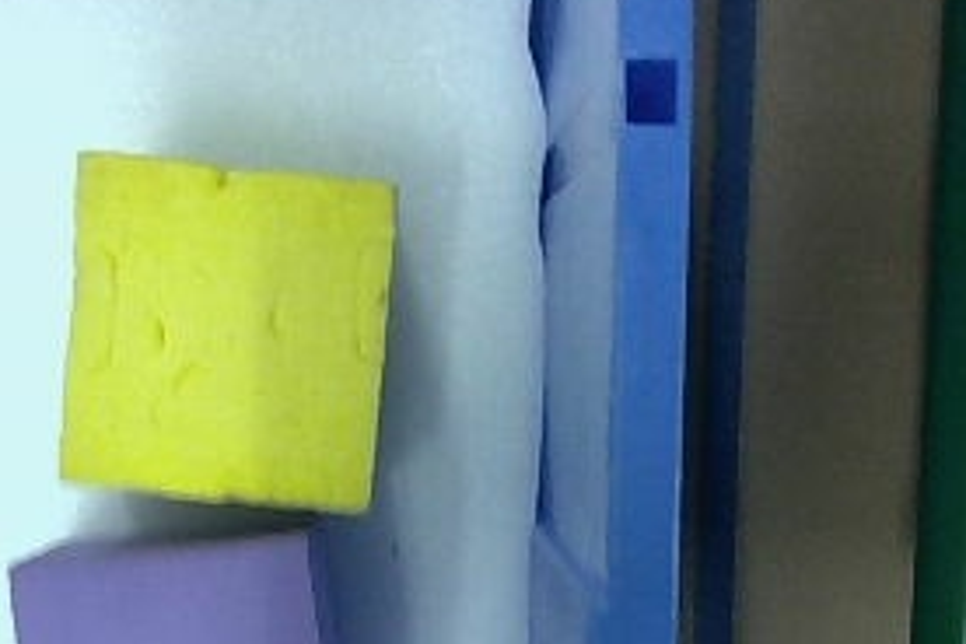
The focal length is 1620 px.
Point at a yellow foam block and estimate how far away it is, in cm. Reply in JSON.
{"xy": [225, 337], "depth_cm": 30.5}
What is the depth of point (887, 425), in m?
0.402
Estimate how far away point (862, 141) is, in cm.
39.4
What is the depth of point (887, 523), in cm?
40.5
